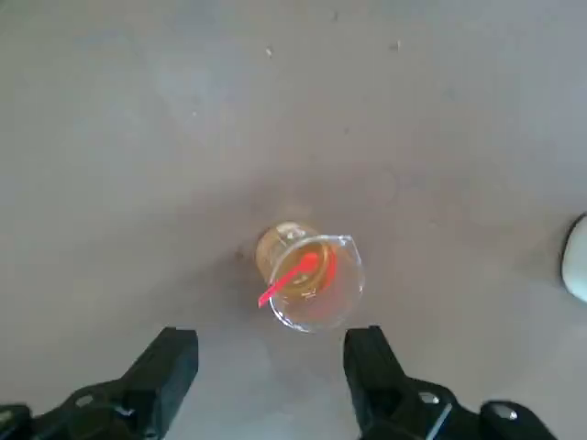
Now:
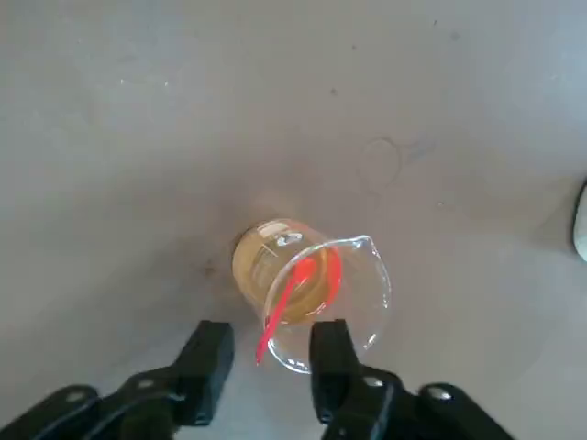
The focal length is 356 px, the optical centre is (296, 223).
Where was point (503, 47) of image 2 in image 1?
[496, 103]
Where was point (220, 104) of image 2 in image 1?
[260, 133]
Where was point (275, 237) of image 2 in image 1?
[287, 233]
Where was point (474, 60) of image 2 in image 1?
[468, 112]
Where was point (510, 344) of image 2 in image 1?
[493, 360]
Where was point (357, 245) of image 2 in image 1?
[343, 242]
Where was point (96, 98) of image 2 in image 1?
[176, 124]
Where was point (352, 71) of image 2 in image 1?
[363, 115]
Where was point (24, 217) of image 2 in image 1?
[119, 200]
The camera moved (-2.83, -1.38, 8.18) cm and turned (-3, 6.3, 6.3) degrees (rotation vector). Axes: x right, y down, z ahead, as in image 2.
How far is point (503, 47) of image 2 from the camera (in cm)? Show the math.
In image 1: (496, 103)
Lens distortion: small
Corrected for the turn = (496, 103) rotated by (3, -6.3, -6.3) degrees = (436, 70)
Parallax in x = 436 - 503 = -67 px
Pixels from centre = 436 - 296 = 140 px
Depth = (focal length * move right - pixels from centre * move ahead) / parallax = (356 * (-2.83) - 140 * 8.18) / (-67) = (-1007.48 - 1145.2) / (-67) = -2152.68 / (-67) = 32.1 cm
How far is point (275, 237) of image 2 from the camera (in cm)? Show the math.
In image 1: (287, 233)
Lens distortion: small
Corrected for the turn = (287, 233) rotated by (3, -6.3, -6.3) degrees = (248, 217)
Parallax in x = 248 - 275 = -27 px
Pixels from centre = 248 - 296 = -48 px
Depth = (focal length * move right - pixels from centre * move ahead) / parallax = (356 * (-2.83) - (-48) * 8.18) / (-27) = (-1007.48 - (-392.64)) / (-27) = -614.84 / (-27) = 22.8 cm
